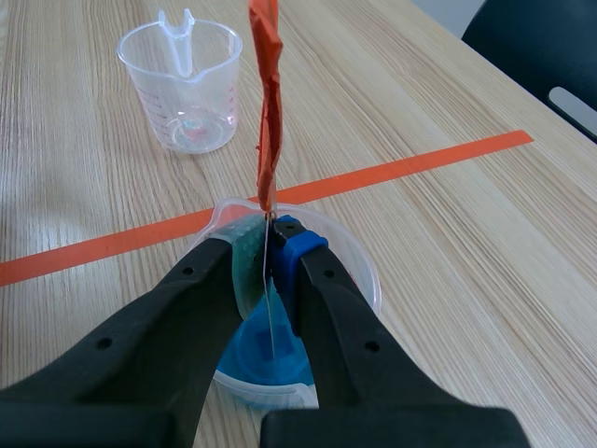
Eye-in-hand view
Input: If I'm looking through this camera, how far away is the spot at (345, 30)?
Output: It's 49.7 cm away.
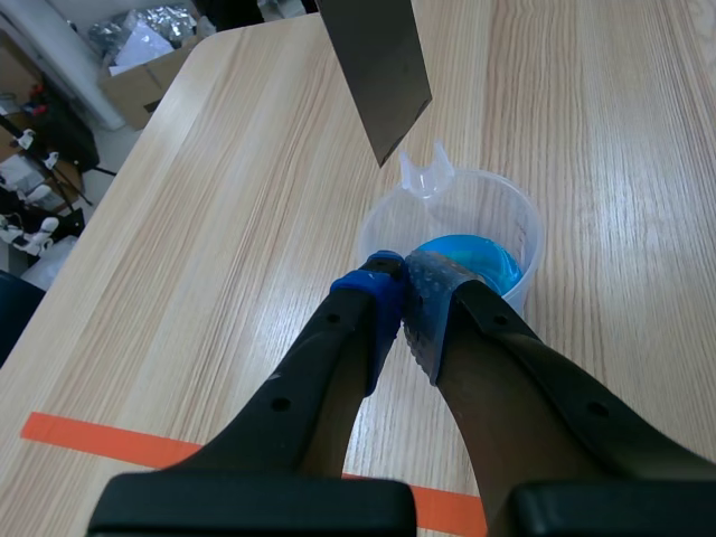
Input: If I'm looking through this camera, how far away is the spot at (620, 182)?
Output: It's 31.1 cm away.
